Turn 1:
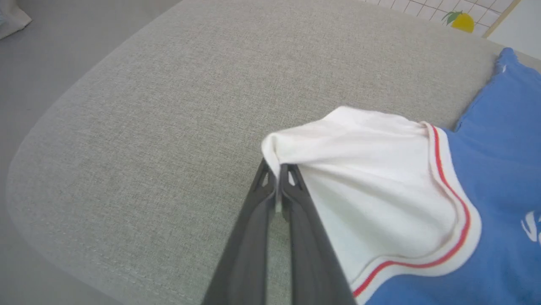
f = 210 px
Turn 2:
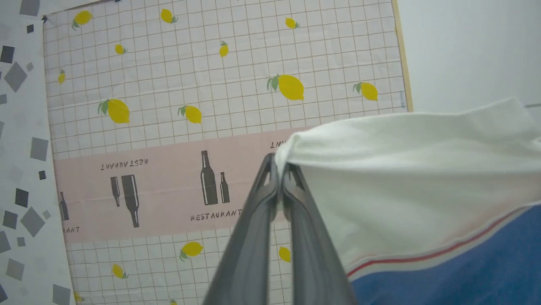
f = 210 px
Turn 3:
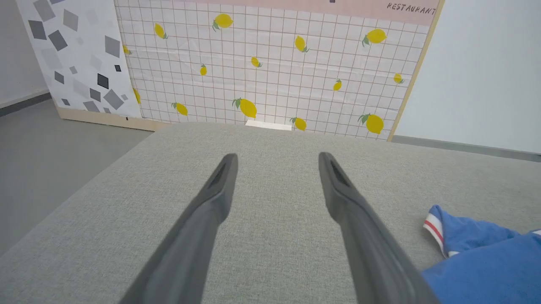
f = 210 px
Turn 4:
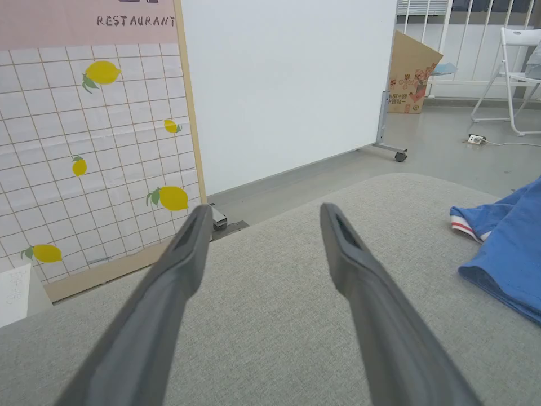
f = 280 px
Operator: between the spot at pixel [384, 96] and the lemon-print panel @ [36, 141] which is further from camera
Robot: The spot at pixel [384, 96].
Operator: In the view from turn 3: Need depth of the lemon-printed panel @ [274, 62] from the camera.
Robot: Around 80.3 centimetres.
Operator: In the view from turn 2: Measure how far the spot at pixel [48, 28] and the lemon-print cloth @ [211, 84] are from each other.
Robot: Around 59.4 centimetres.
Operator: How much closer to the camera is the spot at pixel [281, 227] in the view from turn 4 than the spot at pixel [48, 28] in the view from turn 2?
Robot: 27.1 centimetres.
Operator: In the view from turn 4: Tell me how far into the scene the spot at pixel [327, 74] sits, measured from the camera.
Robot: Around 107.0 centimetres.
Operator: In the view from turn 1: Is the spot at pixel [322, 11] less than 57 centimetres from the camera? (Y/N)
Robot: Y.
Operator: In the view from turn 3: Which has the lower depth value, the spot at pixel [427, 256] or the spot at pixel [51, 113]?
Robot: The spot at pixel [427, 256].
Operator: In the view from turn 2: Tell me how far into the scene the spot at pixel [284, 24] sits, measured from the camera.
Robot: Around 63.5 centimetres.
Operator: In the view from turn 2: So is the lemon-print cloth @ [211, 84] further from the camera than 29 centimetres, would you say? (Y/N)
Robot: Y.
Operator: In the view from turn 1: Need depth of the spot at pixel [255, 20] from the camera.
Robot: Around 27.3 centimetres.
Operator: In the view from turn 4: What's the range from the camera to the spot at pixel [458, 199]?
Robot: Around 47.4 centimetres.
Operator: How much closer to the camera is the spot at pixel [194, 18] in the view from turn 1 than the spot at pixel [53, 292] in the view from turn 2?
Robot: 36.4 centimetres.
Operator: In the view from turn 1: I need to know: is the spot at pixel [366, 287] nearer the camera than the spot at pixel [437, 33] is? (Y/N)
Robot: Y.
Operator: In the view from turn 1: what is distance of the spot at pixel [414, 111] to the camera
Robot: Around 20.1 centimetres.
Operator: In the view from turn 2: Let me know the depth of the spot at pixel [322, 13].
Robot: Around 63.5 centimetres.
